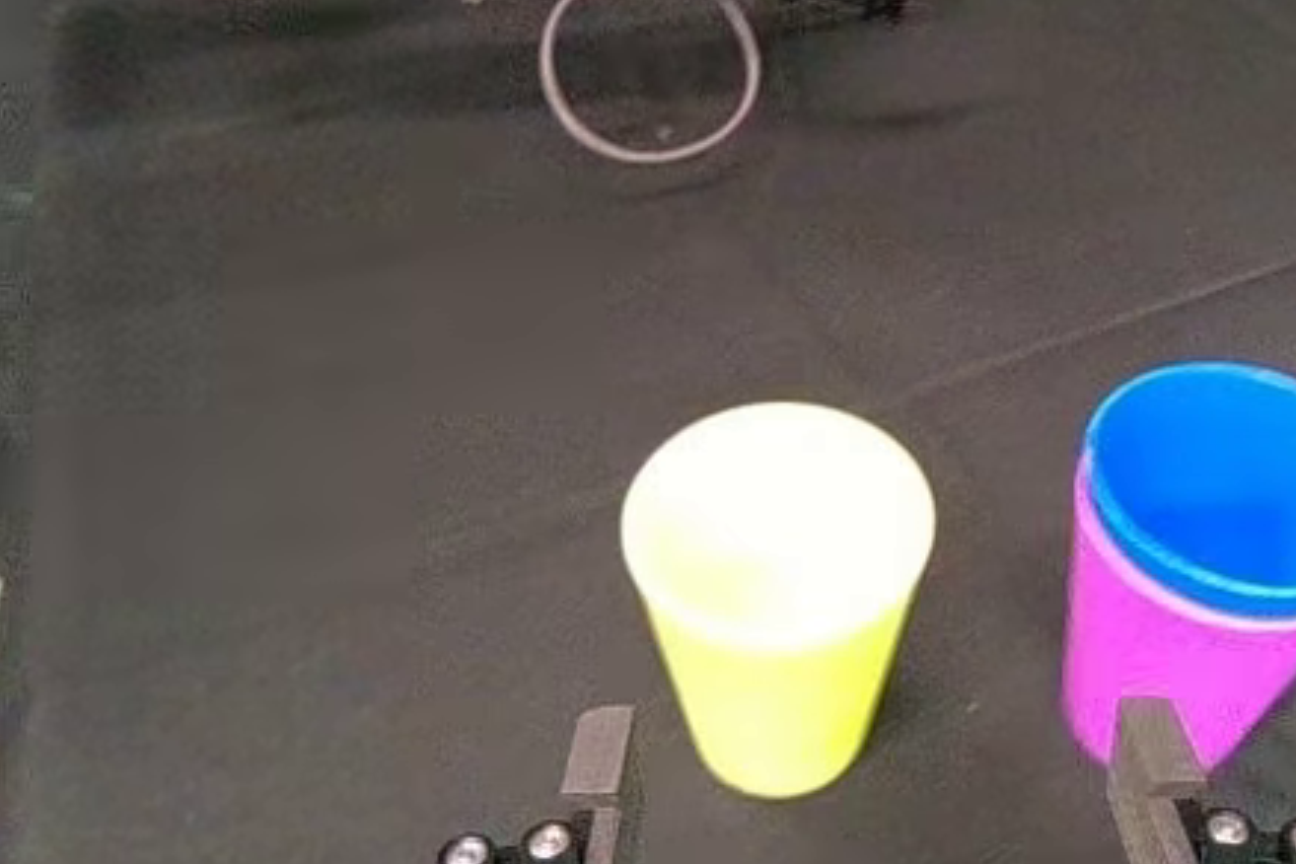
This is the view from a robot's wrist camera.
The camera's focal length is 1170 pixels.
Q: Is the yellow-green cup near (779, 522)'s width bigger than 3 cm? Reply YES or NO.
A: YES
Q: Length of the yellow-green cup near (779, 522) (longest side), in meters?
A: 0.09 m
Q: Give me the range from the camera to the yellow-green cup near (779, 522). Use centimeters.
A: 28 cm
